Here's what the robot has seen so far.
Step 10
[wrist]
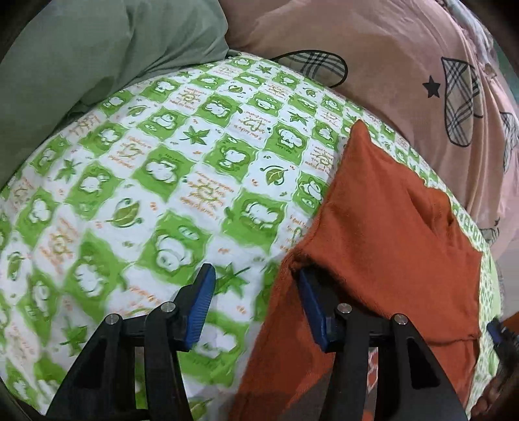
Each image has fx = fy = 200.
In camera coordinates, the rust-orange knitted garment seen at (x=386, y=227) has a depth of 15.1 centimeters.
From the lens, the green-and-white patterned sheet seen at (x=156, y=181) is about 13.1 centimeters away.
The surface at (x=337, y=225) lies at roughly 14.2 centimeters from the camera.
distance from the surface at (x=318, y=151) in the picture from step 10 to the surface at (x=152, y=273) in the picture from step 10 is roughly 18.8 centimeters
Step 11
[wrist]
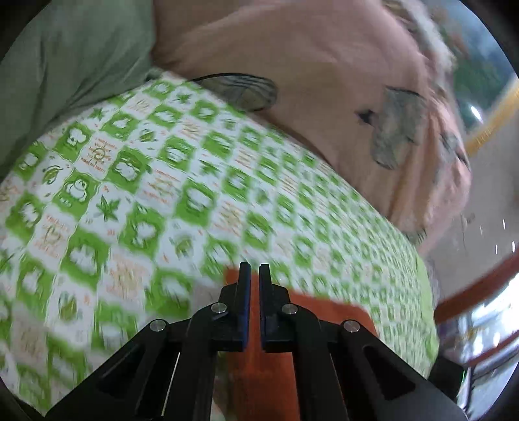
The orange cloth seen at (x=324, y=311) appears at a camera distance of 23.2 centimeters.
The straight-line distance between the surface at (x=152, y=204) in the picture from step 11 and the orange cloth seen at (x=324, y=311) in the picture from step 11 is 24.0 centimeters.
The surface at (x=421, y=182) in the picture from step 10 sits 22.9 centimeters from the camera.
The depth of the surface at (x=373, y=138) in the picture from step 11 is 32.6 centimeters.
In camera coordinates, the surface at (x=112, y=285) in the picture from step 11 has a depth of 12.4 centimeters.
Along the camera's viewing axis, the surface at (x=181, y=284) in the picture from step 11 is 16.2 centimeters out.
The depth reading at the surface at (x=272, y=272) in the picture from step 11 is 22.8 centimeters.
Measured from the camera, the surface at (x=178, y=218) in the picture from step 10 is 12.4 centimeters away.
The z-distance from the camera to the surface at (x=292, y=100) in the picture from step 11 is 28.9 centimeters.
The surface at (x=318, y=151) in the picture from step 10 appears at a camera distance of 19.8 centimeters.
